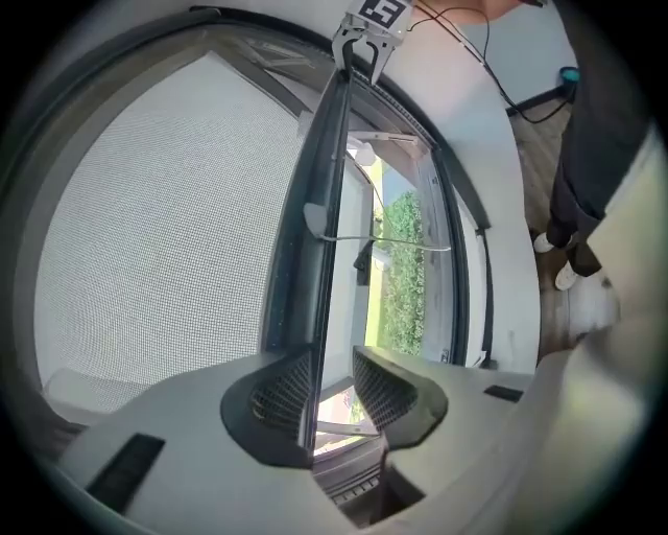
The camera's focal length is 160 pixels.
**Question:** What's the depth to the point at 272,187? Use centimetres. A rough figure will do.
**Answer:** 32

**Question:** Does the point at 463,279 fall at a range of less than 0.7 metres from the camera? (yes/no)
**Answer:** Yes.

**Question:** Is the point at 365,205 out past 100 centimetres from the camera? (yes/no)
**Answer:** No.

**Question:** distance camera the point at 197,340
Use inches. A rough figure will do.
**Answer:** 8

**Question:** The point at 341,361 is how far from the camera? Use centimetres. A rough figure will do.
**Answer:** 46

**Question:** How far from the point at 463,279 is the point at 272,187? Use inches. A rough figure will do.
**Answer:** 19

